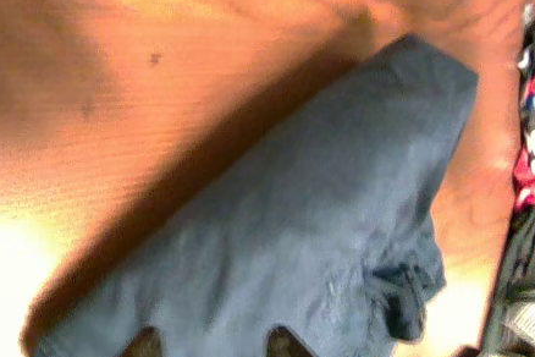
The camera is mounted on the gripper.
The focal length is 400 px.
Q1. How far forward until the jaws are level with the cloth at x=259, y=248? Reply in plain English.
A1. Along where the gripper points, the separation between its tips and the cloth at x=259, y=248 is 8.0 cm.

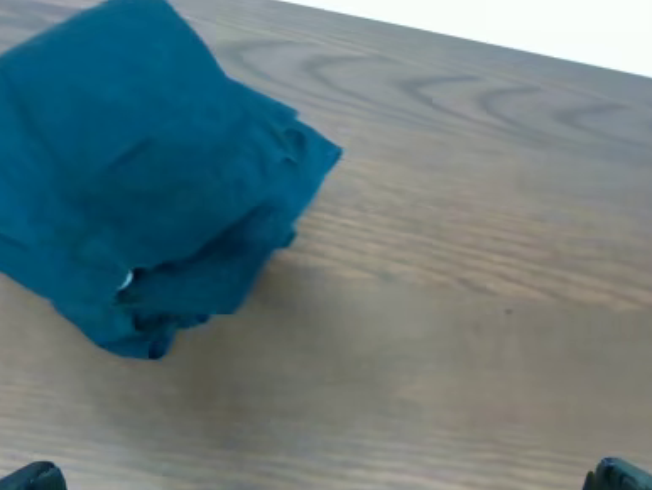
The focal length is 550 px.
Q2. How far forward until the jaws are level with the cloth at x=105, y=168? Reply in plain English.
A2. Along where the gripper points, the separation between its tips and the cloth at x=105, y=168 is 33.5 cm.

